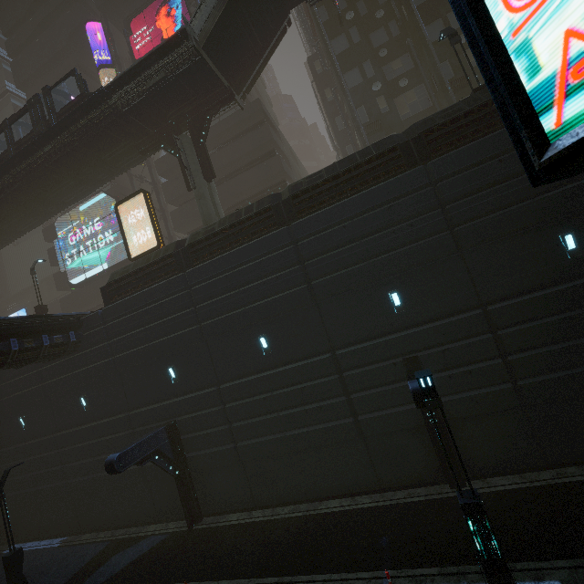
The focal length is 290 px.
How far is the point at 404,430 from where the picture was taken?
38.7ft

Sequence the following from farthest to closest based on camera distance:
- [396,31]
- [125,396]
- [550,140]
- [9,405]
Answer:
[396,31] → [9,405] → [125,396] → [550,140]

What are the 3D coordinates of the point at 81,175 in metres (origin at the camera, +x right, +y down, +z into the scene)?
(-15.77, -8.72, 21.89)

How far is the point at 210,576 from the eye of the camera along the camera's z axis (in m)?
10.6

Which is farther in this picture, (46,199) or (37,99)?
(46,199)

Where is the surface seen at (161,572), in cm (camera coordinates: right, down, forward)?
(-516, 1114, 1159)

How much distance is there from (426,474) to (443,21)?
2781cm

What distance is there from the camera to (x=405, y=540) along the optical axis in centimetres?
930

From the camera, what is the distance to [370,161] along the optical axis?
12.6m

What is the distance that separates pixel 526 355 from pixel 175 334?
15068 millimetres

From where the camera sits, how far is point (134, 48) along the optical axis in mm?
27578

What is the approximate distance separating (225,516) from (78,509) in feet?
33.8

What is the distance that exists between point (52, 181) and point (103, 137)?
6.04 metres

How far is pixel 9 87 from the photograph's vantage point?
43.1 meters

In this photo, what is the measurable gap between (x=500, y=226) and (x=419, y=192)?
3.12 m

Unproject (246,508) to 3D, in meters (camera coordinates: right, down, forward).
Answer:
(-2.17, 10.41, 14.02)

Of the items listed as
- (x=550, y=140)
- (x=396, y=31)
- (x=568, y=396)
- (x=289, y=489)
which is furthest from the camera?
(x=396, y=31)

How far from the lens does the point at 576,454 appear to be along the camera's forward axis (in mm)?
10086

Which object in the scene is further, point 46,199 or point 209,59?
point 46,199

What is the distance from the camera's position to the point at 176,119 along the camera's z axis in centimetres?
1978

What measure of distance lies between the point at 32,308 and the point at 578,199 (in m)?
55.5

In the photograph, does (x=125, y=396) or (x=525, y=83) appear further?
(x=125, y=396)

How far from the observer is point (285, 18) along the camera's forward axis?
18750mm
